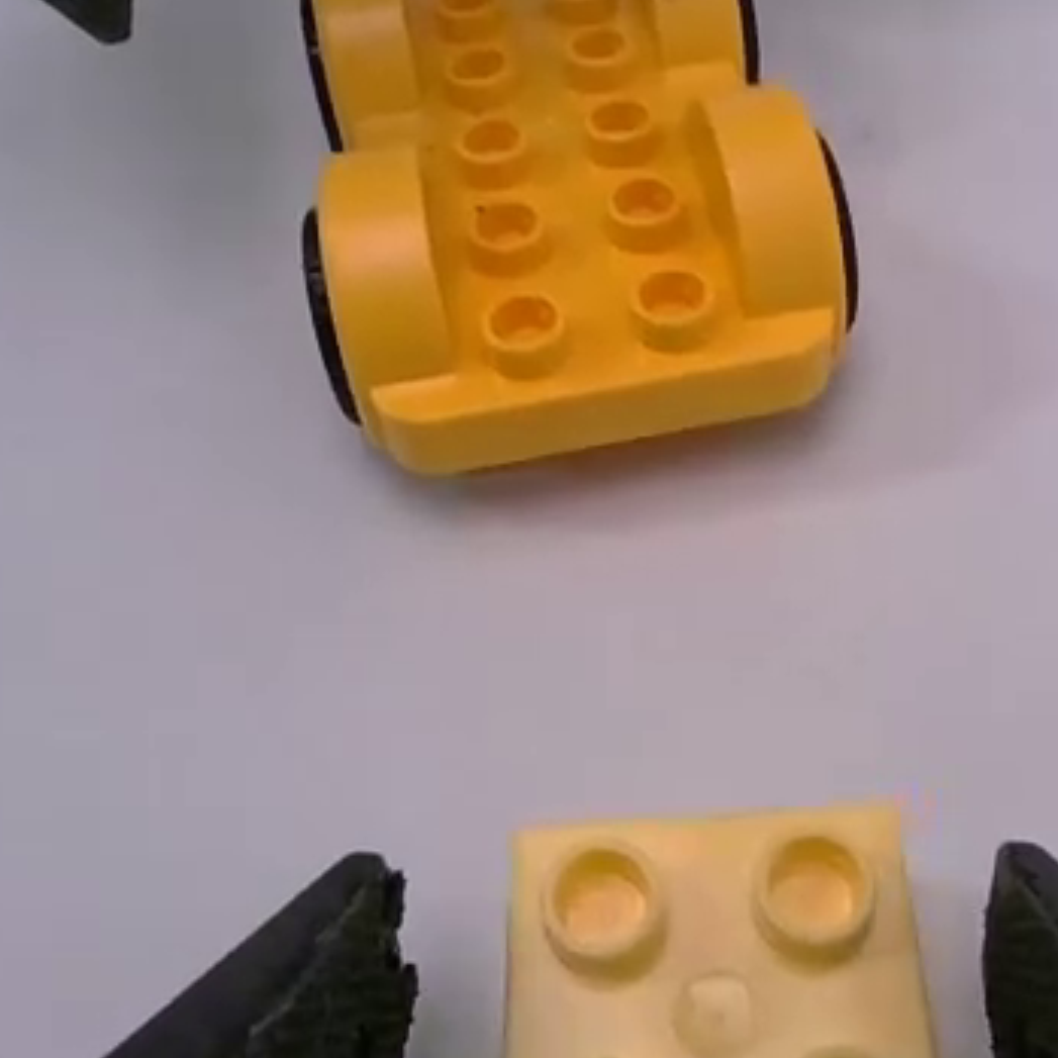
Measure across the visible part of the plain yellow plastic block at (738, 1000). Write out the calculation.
True span ≈ 3.1 cm
Endpoints: (507, 1000), (926, 1000)
Span in pixels = 926 − 507 = 419 px
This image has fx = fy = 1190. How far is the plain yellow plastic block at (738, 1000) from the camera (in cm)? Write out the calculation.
Depth = focal length × true span ÷ span in pixels = 1190 × 3.1 ÷ 419 = 8.8 cm
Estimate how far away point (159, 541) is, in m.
0.142
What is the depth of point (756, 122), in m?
0.133
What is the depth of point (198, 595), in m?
0.137
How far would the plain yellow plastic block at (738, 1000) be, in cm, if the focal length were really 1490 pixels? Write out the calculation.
Depth = focal length × true span ÷ span in pixels = 1490 × 3.1 ÷ 419 = 11.0 cm
